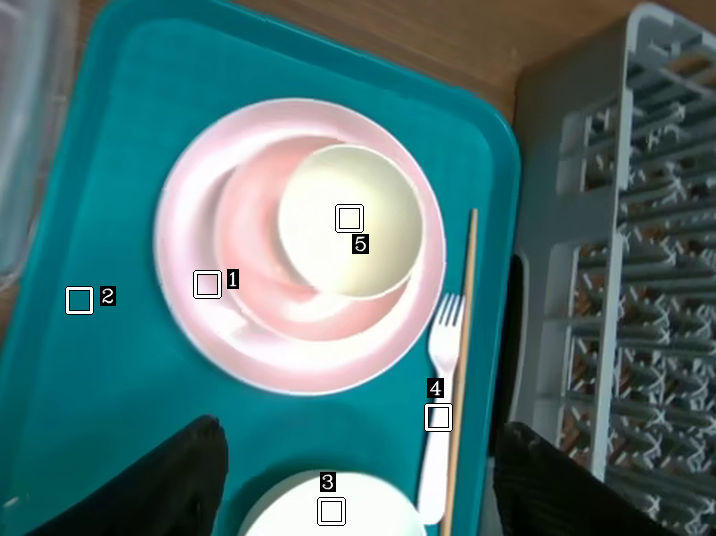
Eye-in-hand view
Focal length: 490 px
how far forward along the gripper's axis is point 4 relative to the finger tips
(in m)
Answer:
0.190 metres
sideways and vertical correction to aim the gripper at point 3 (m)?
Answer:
Left: 0.016 metres and down: 0.169 metres
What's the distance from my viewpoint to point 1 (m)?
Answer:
0.291 metres
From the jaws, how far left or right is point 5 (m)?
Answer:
Left: 0.006 metres
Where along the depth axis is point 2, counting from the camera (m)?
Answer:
0.274 metres
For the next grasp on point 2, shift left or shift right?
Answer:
Left
